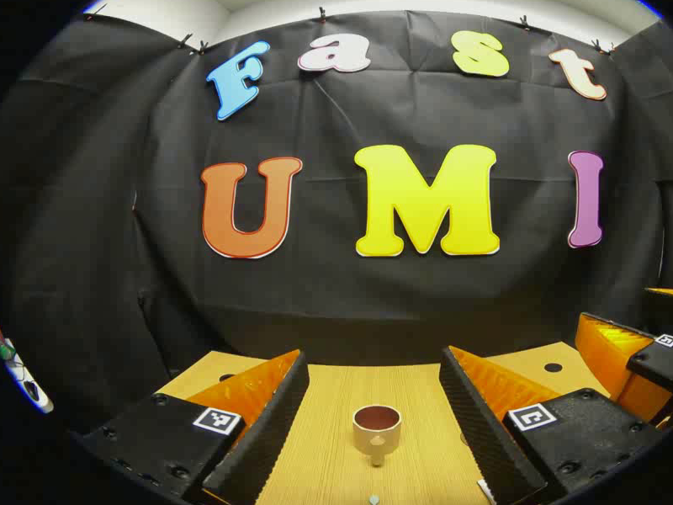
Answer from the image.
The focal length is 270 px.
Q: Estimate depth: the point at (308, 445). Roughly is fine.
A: About 343 mm.
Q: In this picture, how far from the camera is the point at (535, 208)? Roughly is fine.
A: I'd say 523 mm.
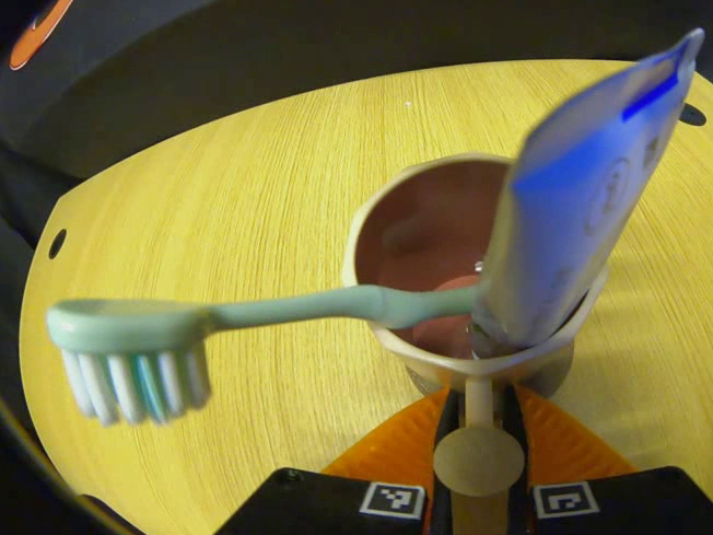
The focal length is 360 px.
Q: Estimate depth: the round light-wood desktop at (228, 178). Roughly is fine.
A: About 370 mm.
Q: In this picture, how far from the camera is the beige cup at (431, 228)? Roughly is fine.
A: I'd say 164 mm.
